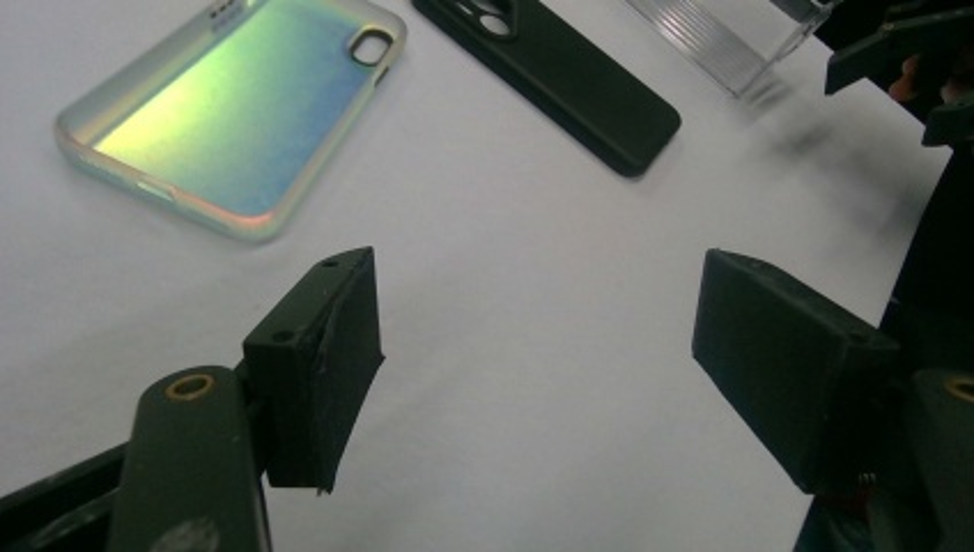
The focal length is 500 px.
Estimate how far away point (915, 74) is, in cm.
31.8
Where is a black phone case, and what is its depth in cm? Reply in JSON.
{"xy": [557, 67], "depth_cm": 27.5}
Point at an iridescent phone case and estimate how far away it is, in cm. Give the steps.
Pixel: (212, 129)
Edges: (164, 41), (332, 153)
Apparent size = √((332 − 164)² + (153 − 41)²) = 202 px
Physical size ≈ 8.2 cm
Depth = focal length × physical size ÷ apparent size = 500 × 8.2 ÷ 202 = 20.3 cm
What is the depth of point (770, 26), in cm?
43.0
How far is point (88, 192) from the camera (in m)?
0.158
